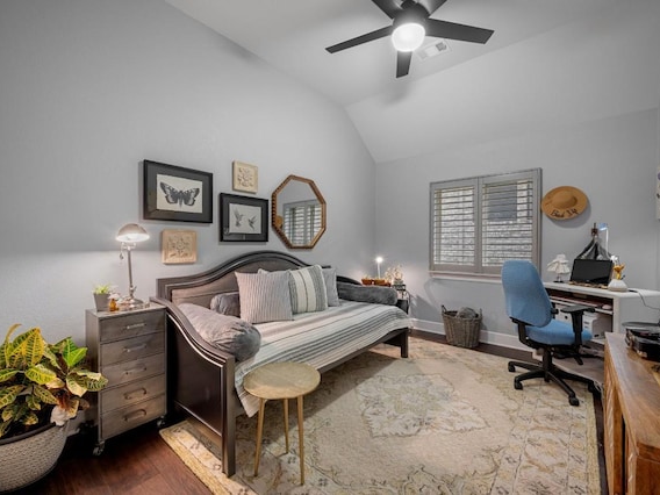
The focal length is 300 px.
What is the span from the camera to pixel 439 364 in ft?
10.1

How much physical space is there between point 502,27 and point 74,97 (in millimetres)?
3352

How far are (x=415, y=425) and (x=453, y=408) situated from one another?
401mm

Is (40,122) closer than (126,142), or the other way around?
(40,122)

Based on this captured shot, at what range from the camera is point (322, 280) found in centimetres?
317

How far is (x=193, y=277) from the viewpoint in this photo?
2.63 m

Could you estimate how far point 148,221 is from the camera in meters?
2.41

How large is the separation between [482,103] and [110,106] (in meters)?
3.59

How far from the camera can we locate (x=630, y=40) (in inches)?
98.3

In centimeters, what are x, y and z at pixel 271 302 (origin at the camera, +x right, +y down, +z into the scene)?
(-50, 47, 263)

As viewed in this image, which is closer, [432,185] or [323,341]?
[323,341]

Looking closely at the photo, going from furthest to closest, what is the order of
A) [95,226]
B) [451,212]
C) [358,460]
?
[451,212]
[95,226]
[358,460]

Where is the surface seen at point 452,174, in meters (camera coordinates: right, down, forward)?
(1.67, -0.98, 4.06)

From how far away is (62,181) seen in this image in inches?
79.5

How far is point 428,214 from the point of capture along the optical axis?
428cm

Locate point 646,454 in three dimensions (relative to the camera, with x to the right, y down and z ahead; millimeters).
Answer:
(817, 535, 751)

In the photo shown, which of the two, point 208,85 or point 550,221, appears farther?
point 550,221

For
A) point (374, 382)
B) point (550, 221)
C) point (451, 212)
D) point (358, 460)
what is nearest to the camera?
point (358, 460)

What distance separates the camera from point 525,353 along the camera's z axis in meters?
3.38

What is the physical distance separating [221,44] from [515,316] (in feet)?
11.7

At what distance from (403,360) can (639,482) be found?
249 cm

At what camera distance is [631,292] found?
2.45 meters

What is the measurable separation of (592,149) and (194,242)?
410 centimetres
